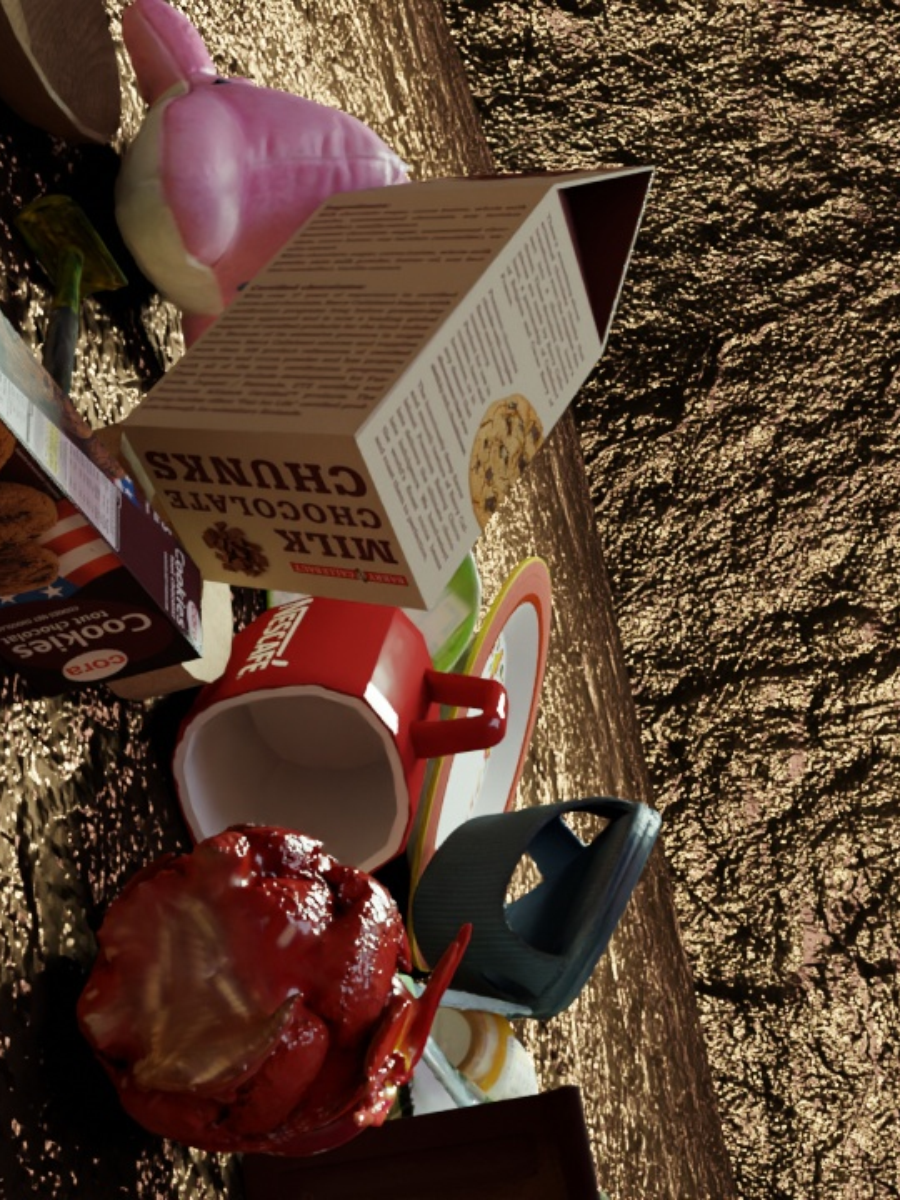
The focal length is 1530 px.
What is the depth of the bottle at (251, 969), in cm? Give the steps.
Endpoints: (99, 929), (417, 1061)
True size ≈ 9.9 cm
Apparent size = √((417 - 99)² + (1061 - 929)²) = 344 px
Distance from the camera = focal length × true size / apparent size = 1530 × 9.9 / 344 = 44.0 cm
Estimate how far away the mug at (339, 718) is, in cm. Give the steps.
Endpoints: (180, 735), (505, 735)
True size ≈ 12.1 cm
Apparent size = 505 - 180 = 325 px
Distance from the camera = focal length × true size / apparent size = 1530 × 12.1 / 325 = 57.0 cm
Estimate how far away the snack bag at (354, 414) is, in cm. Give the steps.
Endpoints: (610, 168), (245, 586)
True size ≈ 19.6 cm
Apparent size = √((610 - 245)² + (586 - 168)²) = 555 px
Distance from the camera = focal length × true size / apparent size = 1530 × 19.6 / 555 = 54.0 cm
